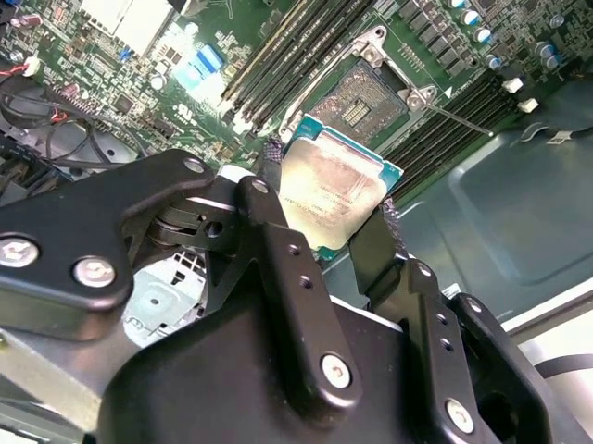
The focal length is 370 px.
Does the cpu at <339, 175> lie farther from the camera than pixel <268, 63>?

No

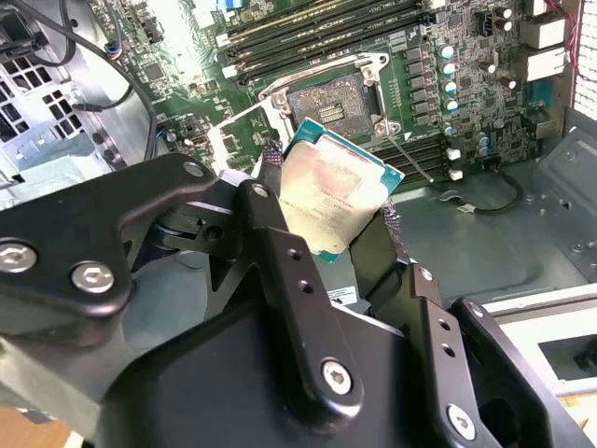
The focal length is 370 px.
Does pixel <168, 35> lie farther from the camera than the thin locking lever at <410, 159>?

No

